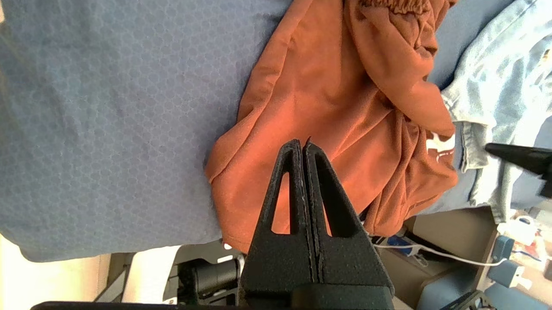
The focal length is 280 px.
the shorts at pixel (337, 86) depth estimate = 28.5 centimeters.
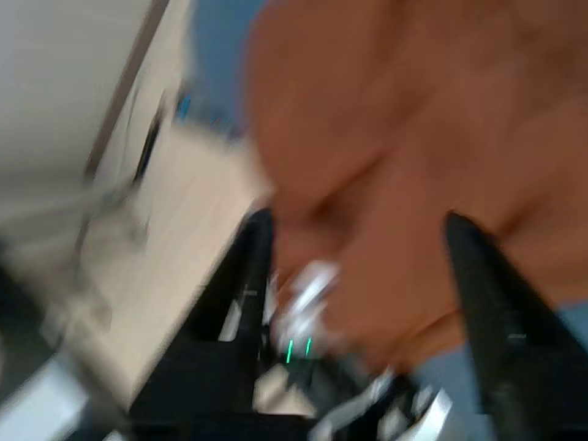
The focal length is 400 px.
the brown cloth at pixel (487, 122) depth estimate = 18.4 centimeters.
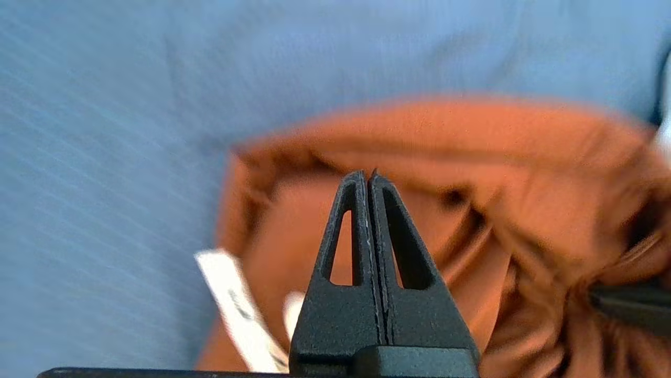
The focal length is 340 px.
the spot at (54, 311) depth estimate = 14.6 centimeters.
